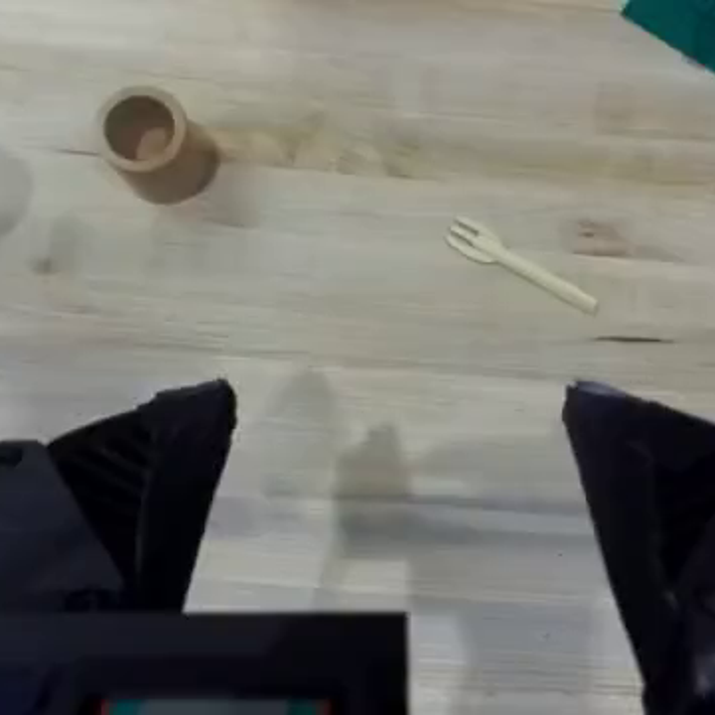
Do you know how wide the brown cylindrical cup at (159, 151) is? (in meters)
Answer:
roughly 0.056 m
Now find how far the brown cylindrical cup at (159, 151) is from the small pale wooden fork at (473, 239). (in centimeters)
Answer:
roughly 22.0 cm
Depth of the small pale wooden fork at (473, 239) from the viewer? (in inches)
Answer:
roughly 19.9 in
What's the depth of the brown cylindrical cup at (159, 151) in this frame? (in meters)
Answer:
roughly 0.487 m
